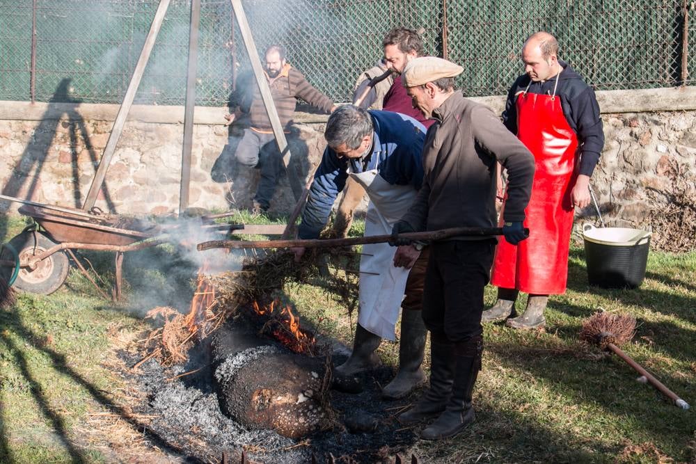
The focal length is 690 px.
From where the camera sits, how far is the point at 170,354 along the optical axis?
507cm

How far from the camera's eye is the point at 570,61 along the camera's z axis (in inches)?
344

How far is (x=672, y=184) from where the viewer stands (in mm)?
7988

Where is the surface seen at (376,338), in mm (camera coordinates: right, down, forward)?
(210, 774, 5031)

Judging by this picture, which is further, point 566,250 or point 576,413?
point 566,250

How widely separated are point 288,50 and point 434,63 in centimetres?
656

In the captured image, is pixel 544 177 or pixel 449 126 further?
pixel 544 177

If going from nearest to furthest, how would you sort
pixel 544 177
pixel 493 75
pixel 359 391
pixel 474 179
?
1. pixel 474 179
2. pixel 359 391
3. pixel 544 177
4. pixel 493 75

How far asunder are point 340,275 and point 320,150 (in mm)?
3361

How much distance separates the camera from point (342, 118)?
414cm

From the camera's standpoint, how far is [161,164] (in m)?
10.1

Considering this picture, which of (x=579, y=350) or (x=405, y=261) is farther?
(x=579, y=350)

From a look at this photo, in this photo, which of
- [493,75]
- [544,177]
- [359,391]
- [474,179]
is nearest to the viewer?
[474,179]

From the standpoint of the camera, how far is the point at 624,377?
479 centimetres

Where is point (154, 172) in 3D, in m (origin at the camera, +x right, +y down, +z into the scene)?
(-2.83, -0.88, 10.13)

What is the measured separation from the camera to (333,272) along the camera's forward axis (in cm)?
733

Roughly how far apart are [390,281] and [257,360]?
102 centimetres

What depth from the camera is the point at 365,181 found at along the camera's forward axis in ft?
14.7

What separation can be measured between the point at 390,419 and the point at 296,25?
278 inches

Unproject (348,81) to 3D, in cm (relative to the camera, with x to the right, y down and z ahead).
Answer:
(0, -211, 971)

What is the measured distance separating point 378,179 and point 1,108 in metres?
7.79

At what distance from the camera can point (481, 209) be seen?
392 centimetres

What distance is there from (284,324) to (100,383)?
1325 mm
